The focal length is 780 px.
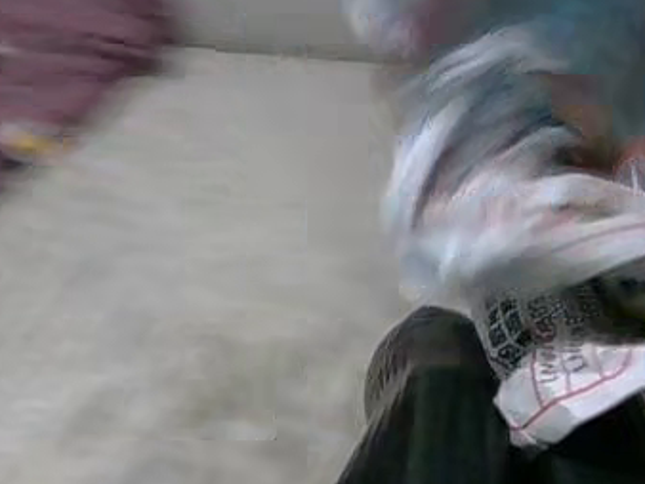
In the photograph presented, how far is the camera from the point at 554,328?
66 mm

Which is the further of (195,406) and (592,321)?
(195,406)

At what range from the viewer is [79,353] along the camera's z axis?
710mm

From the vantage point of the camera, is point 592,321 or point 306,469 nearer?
point 592,321

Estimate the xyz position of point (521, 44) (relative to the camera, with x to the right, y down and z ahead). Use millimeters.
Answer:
(24, -24, 93)

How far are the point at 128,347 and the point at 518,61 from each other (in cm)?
66.2

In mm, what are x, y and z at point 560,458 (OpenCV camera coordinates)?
(19, 17, 59)

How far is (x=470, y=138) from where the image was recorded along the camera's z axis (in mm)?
84

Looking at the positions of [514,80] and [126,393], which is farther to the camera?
[126,393]

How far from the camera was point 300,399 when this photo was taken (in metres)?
0.641

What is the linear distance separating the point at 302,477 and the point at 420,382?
20.93 inches

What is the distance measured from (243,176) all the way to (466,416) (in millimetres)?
925

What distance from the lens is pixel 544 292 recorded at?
0.223 feet

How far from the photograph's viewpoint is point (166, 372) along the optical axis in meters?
0.680

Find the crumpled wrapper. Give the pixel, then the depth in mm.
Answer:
(584, 214), 68 mm

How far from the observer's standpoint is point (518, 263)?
6.8 cm

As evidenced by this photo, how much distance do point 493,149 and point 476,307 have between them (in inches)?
0.77

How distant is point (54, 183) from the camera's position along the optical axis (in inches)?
38.66
